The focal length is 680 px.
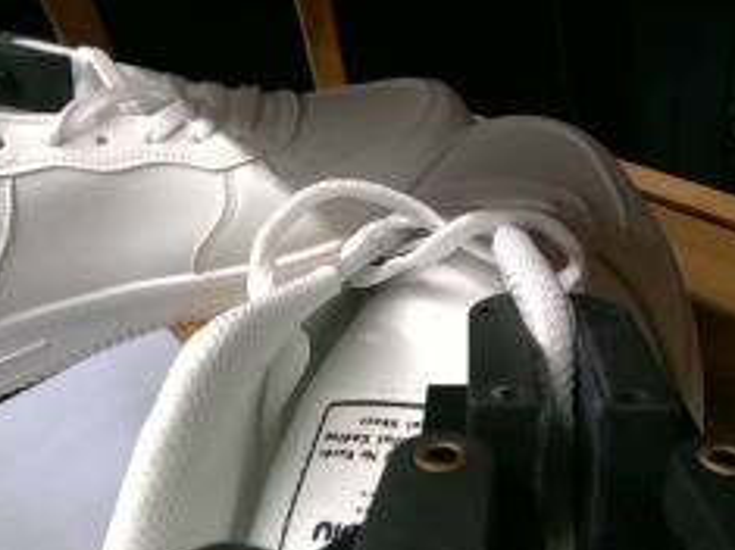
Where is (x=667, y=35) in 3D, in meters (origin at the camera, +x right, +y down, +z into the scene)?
(0.681, -0.546, 1.471)

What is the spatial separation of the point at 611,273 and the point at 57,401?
0.554 m

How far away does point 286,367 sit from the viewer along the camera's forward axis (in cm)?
13.7

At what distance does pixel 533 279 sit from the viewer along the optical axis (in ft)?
0.364

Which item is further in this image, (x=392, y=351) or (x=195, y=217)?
(x=195, y=217)

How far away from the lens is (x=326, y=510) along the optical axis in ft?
0.345

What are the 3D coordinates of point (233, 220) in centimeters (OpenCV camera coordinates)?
(-5.1, -2.1, 27.6)

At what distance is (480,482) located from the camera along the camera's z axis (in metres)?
0.064

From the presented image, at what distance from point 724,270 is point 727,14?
4.468 ft

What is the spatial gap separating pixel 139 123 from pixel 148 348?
1.290ft

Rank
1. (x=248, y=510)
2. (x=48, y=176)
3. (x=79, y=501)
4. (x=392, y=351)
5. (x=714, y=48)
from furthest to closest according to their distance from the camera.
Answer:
(x=714, y=48)
(x=79, y=501)
(x=48, y=176)
(x=392, y=351)
(x=248, y=510)

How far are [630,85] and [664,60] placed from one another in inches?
4.47

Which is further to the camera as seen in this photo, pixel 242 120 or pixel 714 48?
pixel 714 48

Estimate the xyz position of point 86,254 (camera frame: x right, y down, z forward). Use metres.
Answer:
(-0.102, -0.007, 0.272)

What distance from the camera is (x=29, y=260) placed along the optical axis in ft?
0.875

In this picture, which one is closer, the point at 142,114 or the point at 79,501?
the point at 142,114

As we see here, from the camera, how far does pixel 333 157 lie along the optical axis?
0.948 feet

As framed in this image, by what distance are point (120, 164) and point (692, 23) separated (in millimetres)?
1493

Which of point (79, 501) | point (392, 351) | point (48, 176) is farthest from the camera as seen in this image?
point (79, 501)

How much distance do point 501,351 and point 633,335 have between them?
0.019 m

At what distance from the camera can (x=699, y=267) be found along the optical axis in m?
0.270

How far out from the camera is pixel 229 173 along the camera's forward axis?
27.5 cm

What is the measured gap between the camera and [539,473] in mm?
75
